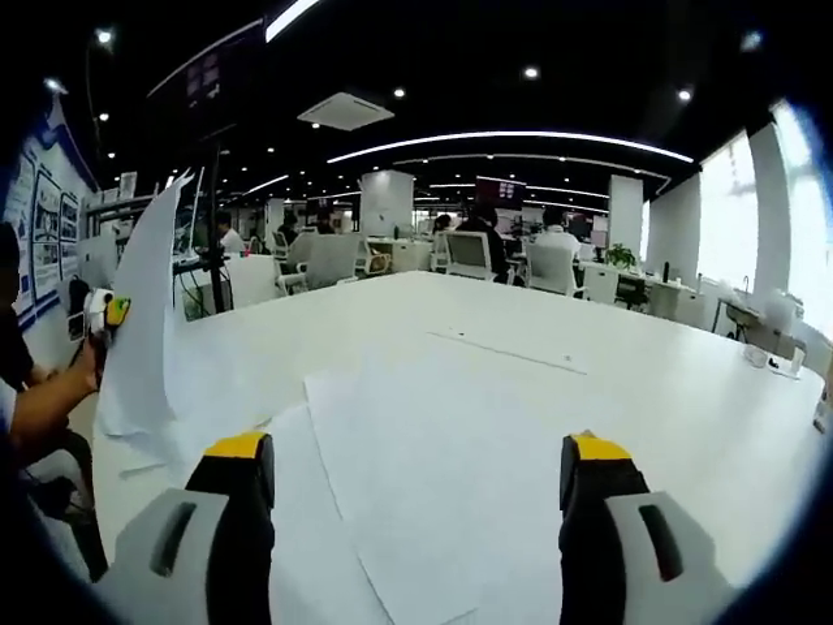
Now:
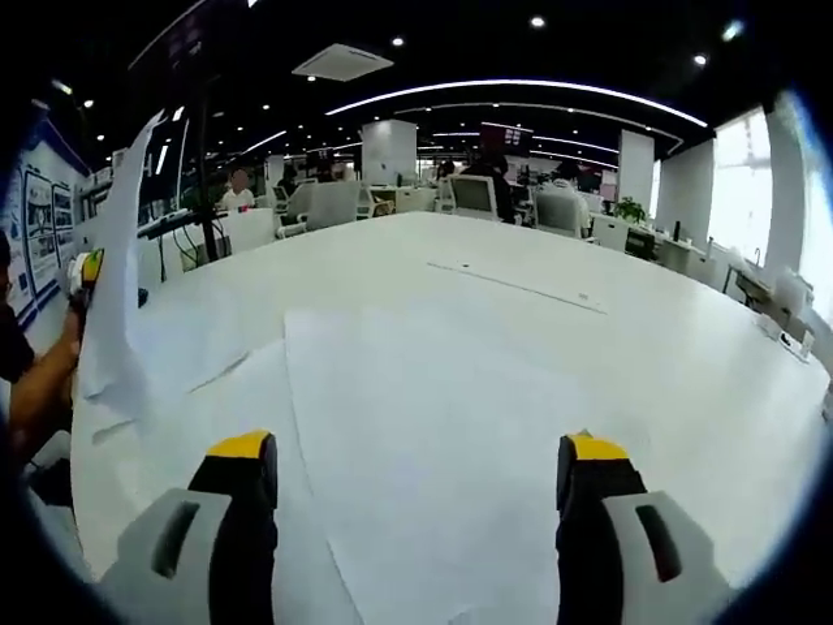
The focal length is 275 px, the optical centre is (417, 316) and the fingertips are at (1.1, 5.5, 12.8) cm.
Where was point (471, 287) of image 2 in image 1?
[468, 355]
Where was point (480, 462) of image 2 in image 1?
[482, 499]
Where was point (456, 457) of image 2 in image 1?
[461, 497]
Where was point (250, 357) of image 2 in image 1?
[275, 417]
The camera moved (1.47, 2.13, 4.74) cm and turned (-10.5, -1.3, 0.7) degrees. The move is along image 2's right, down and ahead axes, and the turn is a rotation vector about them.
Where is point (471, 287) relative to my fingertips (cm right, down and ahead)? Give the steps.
In image 1: (468, 355)
Lens distortion: too large to triangulate
Depth by eye ≈ 37.2 cm
Right of the camera ≈ 7.5 cm
Down from the camera ≈ -4.0 cm
Offset = (right, down, depth) − fingertips = (7.5, -4.0, 37.2) − (1.1, 5.5, 12.8) = (6.4, -9.5, 24.4) cm
If I closed now, would that point be between the fingertips? no
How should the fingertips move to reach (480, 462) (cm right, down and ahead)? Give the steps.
In image 1: (482, 499)
Lens distortion: too large to triangulate
Depth by eye ≈ 14.0 cm
Right of the camera ≈ 3.7 cm
Down from the camera ≈ 8.5 cm
Offset = (right, down, depth) − fingertips = (3.7, 8.5, 14.0) − (1.1, 5.5, 12.8) = (2.6, 3.0, 1.2) cm
If I closed now, would that point be between the fingertips? no
